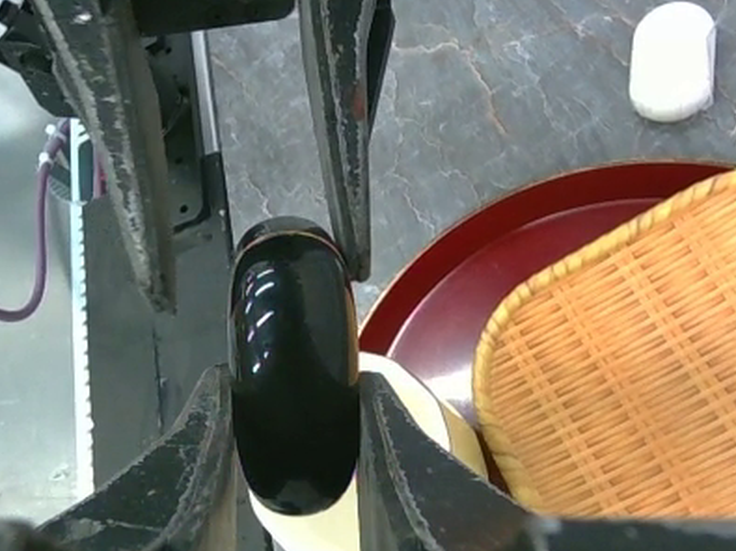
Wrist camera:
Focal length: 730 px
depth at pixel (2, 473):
47cm.
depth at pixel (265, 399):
12cm.
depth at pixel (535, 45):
44cm.
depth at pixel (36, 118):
58cm.
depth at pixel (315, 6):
13cm.
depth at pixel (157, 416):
45cm.
